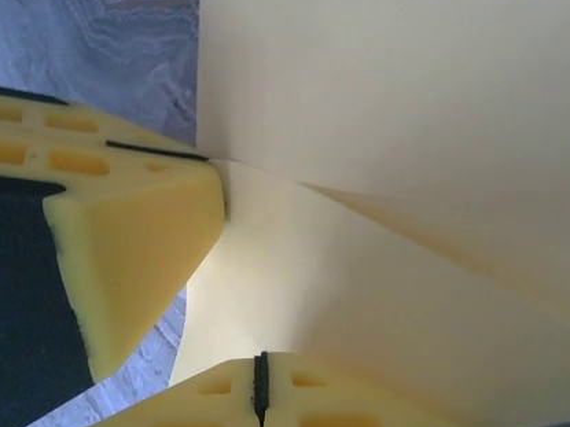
Distance from camera to pixel column 506, row 197: does it exceed 7 inches? Answer yes or no.
No.
Checking: how far is pixel column 480, row 419 from my camera right now? Use inches.
About 3.3 inches.
pixel column 219, row 319 vs pixel column 425, row 76, which is further away
Pixel column 219, row 319.
What's the camera's distance to pixel column 316, row 349? Use inches.
About 4.1 inches.
Pixel column 480, row 419 to pixel column 103, row 367, how far? Use inches.
About 2.3 inches.
